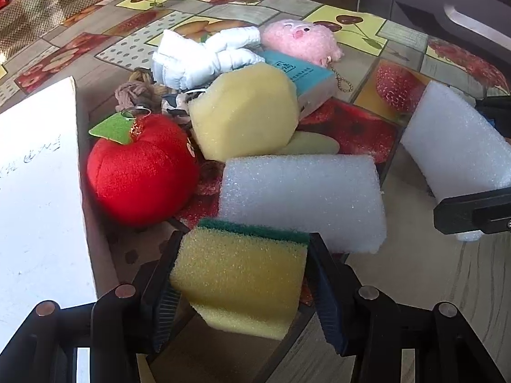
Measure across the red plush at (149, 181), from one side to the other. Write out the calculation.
True size: about 4.6 cm
Edges: (129, 143), (168, 218)
Size in pixels = sqrt((168 - 129)^2 + (218 - 143)^2) = 85 px
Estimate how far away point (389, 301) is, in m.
0.069
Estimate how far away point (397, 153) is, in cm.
18.4
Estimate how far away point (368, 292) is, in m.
0.074
